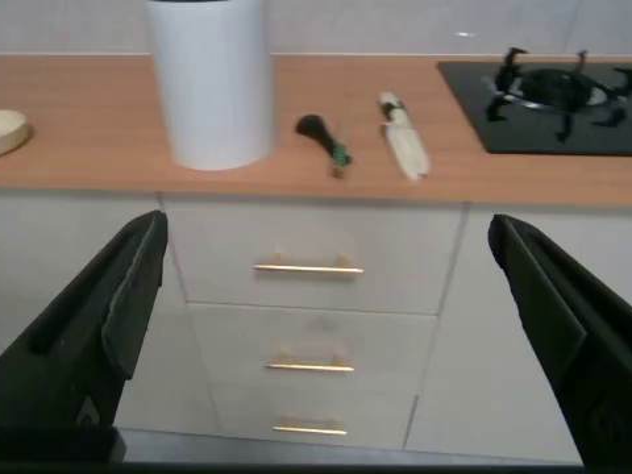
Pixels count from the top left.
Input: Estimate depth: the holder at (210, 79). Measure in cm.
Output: 46.6
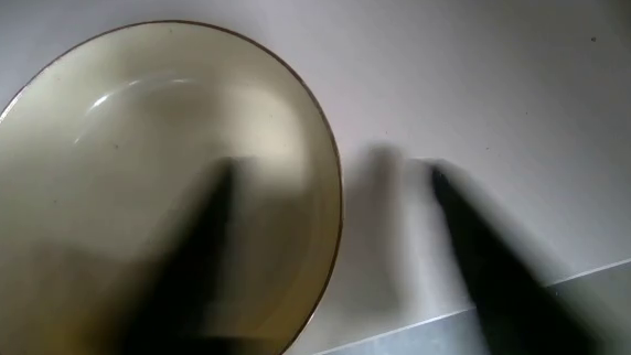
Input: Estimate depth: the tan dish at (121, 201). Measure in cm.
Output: 15.9
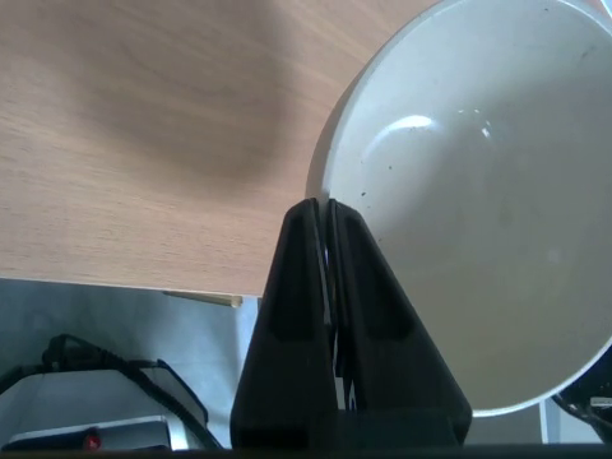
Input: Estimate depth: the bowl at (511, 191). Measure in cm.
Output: 19.6
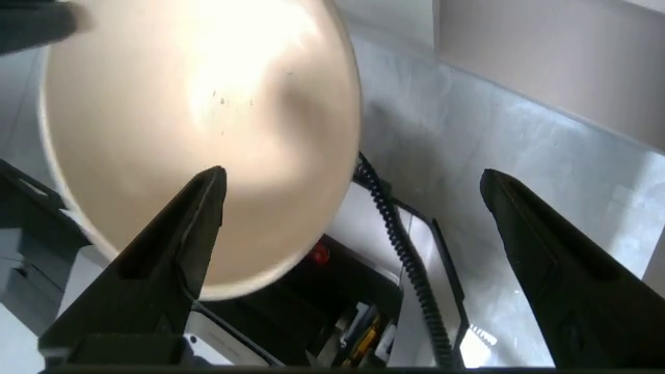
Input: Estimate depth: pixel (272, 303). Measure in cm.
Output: 40.6
